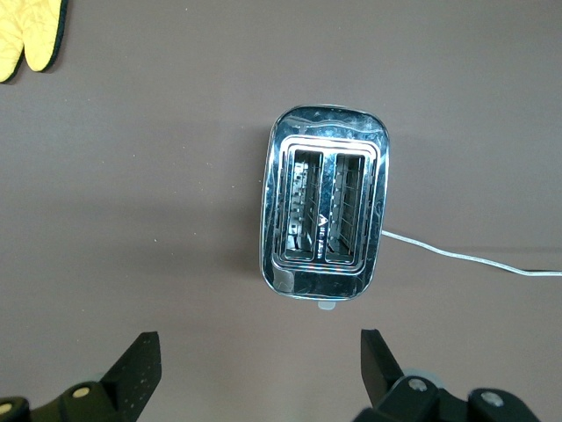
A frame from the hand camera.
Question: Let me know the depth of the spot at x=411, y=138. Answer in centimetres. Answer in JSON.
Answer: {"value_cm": 59.3}

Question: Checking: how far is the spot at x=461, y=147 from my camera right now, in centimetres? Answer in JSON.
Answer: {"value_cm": 59.4}

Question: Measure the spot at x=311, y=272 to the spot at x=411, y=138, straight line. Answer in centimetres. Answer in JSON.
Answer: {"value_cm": 32.0}

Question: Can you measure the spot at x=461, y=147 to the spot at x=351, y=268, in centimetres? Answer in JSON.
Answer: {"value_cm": 33.0}

